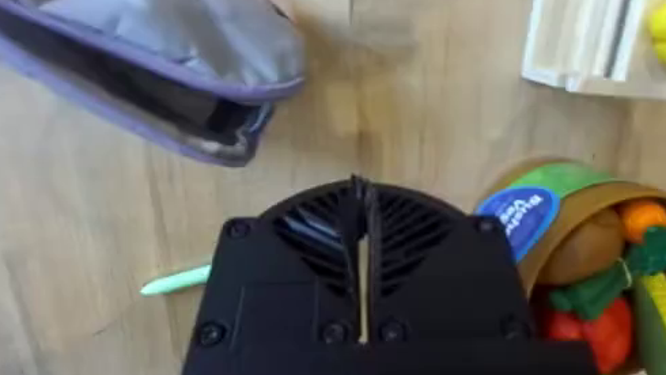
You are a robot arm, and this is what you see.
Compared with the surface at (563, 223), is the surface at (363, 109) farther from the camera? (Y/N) Y.
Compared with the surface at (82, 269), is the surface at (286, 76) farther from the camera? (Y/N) N.
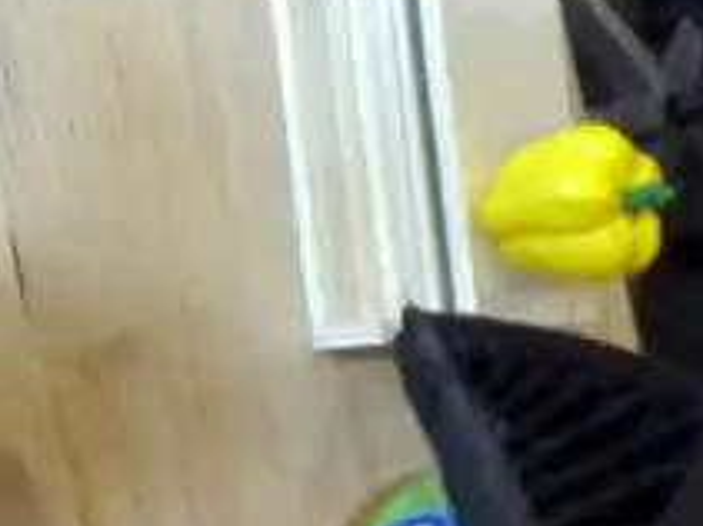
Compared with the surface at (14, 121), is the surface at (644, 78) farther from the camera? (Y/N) Y.
